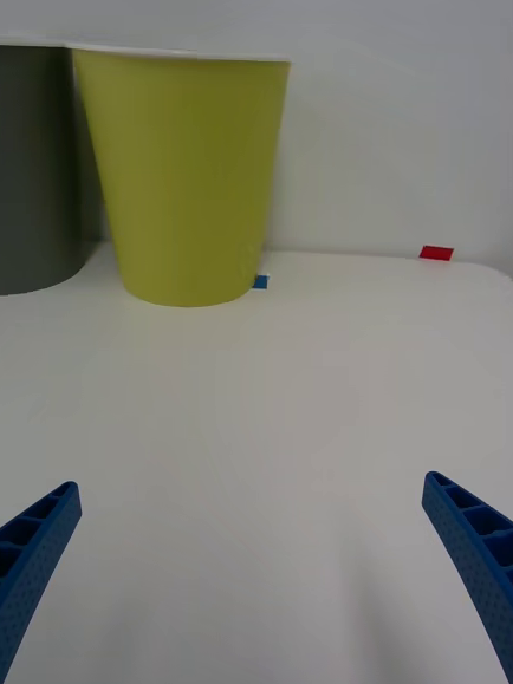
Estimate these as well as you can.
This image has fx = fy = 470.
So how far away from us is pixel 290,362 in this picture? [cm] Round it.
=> Close to 42 centimeters.
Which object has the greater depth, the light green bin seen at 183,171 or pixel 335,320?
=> That would be pixel 335,320.
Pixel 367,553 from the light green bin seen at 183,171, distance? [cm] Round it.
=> Looks like 33 centimeters.
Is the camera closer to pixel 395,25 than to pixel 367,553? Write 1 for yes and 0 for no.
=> 0
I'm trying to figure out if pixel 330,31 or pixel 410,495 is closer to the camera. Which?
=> Pixel 410,495, by the look of it.
